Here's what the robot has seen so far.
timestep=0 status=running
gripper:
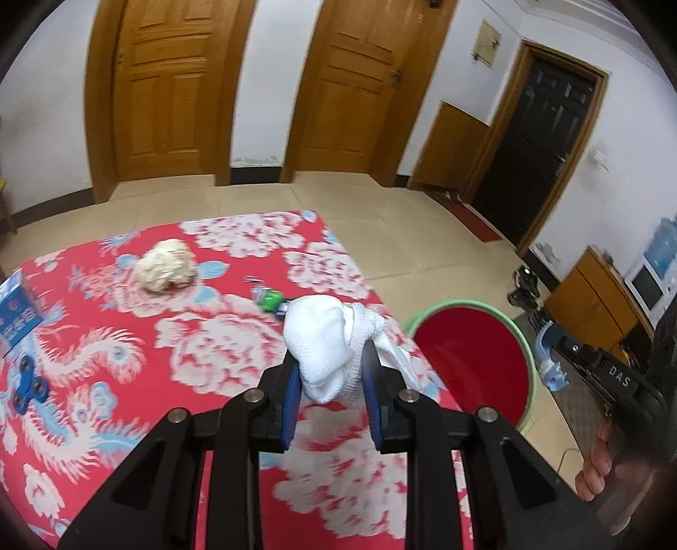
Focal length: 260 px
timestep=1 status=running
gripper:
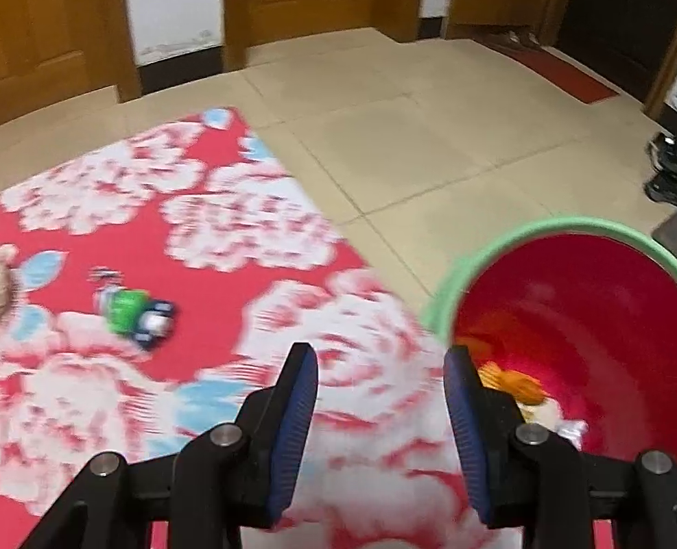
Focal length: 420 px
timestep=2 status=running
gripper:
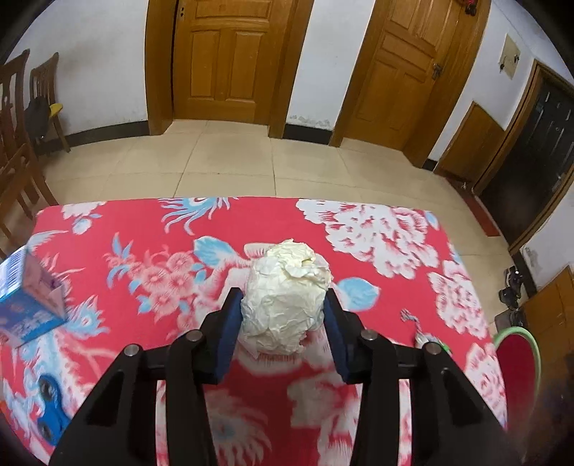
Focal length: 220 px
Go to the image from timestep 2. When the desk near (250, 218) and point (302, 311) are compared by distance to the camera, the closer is point (302, 311).
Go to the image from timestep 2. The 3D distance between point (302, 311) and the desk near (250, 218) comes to 0.12 metres.
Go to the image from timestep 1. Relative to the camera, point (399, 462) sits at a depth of 0.17 metres.
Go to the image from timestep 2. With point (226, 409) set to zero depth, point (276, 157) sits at 1.19 metres.
